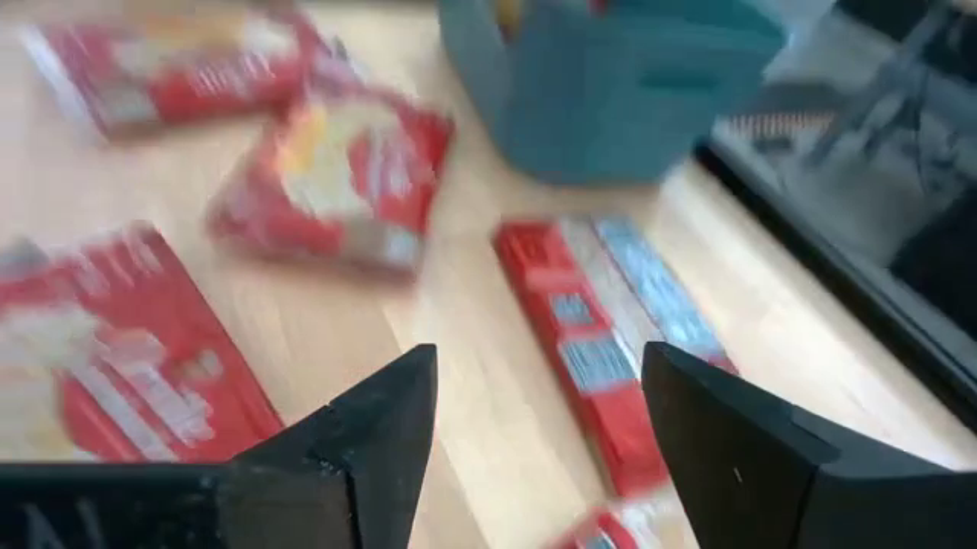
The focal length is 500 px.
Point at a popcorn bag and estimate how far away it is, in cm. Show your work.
Position in the image: (327, 197)
Edges: (252, 154), (432, 199)
Apparent size = √((432 - 252)² + (199 - 154)²) = 186 px
Actual size ≈ 9.9 cm
Depth = focal length · actual size / apparent size = 500 · 9.9 / 186 = 26.6 cm
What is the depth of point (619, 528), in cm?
19.6
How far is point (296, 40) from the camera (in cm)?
35.1
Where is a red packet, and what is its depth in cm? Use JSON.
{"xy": [605, 302], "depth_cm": 26.3}
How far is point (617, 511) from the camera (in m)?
0.205
